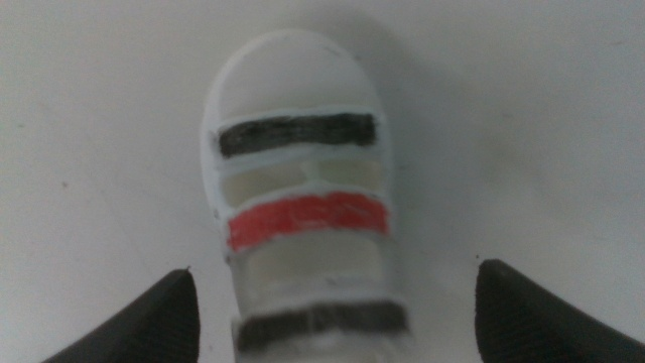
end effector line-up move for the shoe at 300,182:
0 inches to the left, 1 inch up
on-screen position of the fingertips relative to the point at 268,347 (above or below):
above
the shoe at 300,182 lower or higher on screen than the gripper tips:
higher
